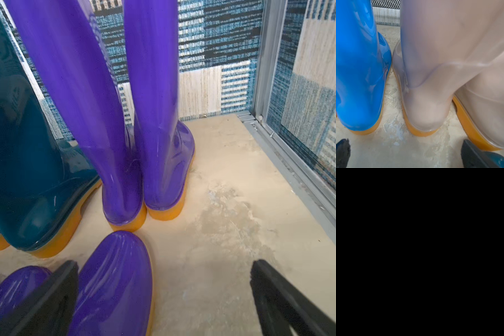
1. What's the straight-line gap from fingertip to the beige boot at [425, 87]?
52mm
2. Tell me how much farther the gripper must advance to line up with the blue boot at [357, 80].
38mm
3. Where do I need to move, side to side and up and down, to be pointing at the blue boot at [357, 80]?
47mm left and 38mm up
